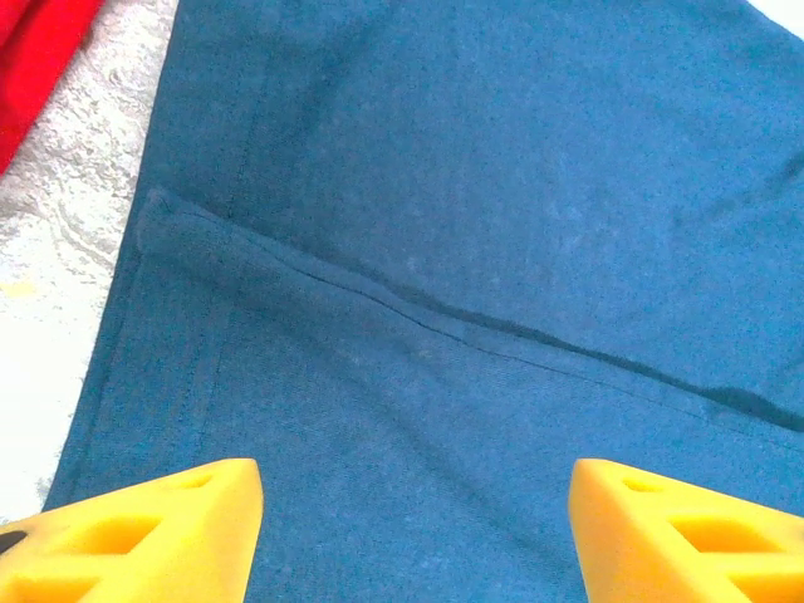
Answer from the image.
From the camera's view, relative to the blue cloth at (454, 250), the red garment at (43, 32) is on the left.
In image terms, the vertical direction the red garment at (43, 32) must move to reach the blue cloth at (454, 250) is down.
